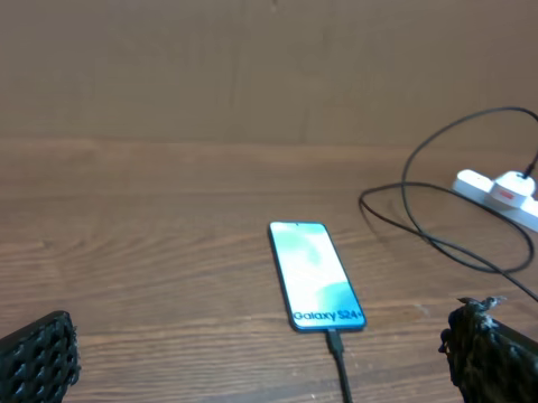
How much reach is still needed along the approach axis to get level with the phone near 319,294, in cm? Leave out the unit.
22.4
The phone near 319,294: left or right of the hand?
right
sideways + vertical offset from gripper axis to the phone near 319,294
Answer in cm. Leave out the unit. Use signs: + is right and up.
(7.0, -17.8)
